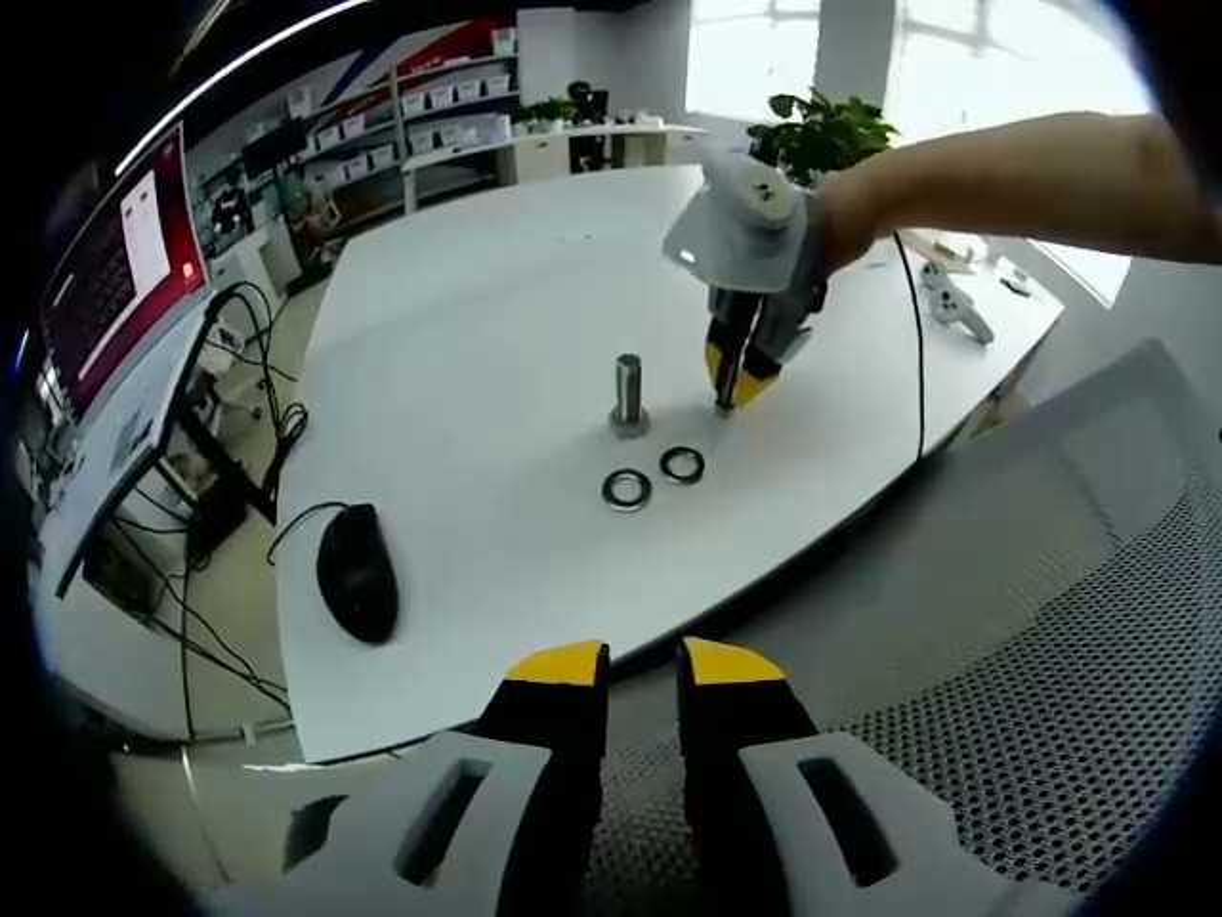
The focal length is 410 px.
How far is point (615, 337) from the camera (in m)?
0.42
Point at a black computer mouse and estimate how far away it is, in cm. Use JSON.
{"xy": [358, 587], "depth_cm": 21.5}
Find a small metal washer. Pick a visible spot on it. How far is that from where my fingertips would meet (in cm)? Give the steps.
Where the fingertips would meet: pixel (622, 622), depth: about 12.4 cm
Small metal washer: pixel (621, 505), depth: about 28.8 cm
Forward = object depth - fingertip depth = 28.8 - 12.4 = 16.4 cm
Right of the fingertips: about -0.4 cm
Down from the fingertips: about -2.2 cm
Total distance = sqrt(forward^2 + right^2 + down^2) = sqrt(16.4^2 + (-0.4)^2 + (-2.2)^2) = 16.6 cm
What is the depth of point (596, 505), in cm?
29.1
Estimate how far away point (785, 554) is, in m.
0.27
